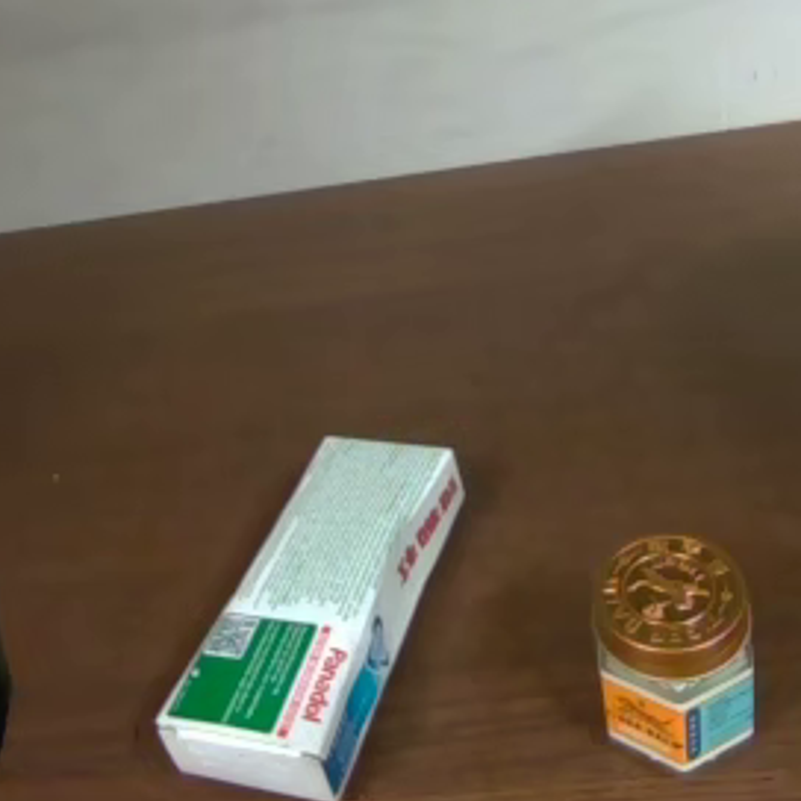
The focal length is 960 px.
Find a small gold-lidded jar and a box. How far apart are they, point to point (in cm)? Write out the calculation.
Small gold-lidded jar: pixel (669, 593), depth ≈ 24.1 cm
Box: pixel (266, 717), depth ≈ 25.1 cm
Gap across the image ≈ 11.0 cm
Depth gap = 25.1 - 24.1 = 1.0 cm
Distance = √(gap across the image² + depth gap²) = √(11.0² + 1.0²) = 11.0 cm
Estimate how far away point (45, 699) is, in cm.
30.5
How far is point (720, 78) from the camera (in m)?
0.598
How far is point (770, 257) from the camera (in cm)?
46.8
